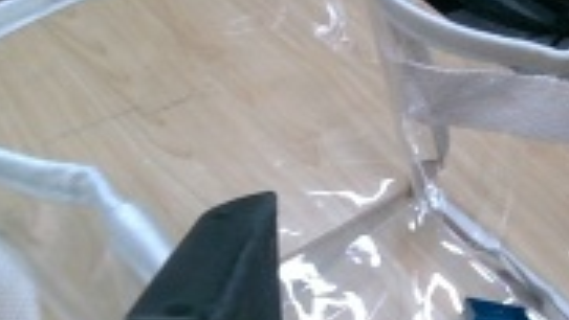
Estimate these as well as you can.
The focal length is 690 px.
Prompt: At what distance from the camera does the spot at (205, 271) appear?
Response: about 7.9 centimeters

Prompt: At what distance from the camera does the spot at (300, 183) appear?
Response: about 41.0 centimeters

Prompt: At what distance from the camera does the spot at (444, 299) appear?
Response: about 35.2 centimeters

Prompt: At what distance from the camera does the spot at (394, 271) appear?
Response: about 36.5 centimeters

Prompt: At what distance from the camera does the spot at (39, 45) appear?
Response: about 49.4 centimeters

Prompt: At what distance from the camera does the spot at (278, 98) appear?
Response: about 46.1 centimeters

